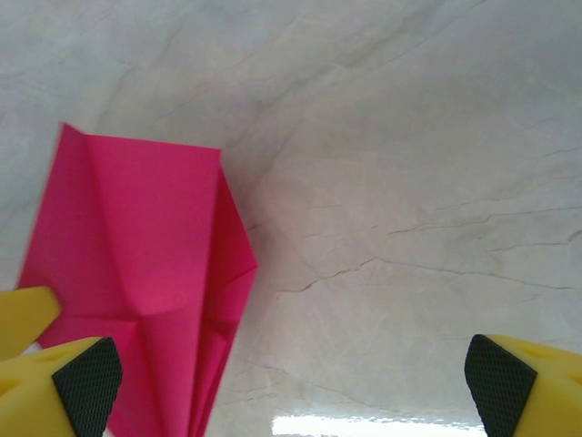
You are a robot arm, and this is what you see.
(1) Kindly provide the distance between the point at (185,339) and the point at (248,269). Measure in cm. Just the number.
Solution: 5.6
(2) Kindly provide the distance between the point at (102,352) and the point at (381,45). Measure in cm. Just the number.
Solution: 20.8
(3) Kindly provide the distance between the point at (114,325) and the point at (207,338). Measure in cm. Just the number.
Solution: 4.7
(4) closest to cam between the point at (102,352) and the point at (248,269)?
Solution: point at (102,352)
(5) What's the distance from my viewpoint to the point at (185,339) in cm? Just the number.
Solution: 18.1
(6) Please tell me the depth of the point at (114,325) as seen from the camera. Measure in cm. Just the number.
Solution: 17.7
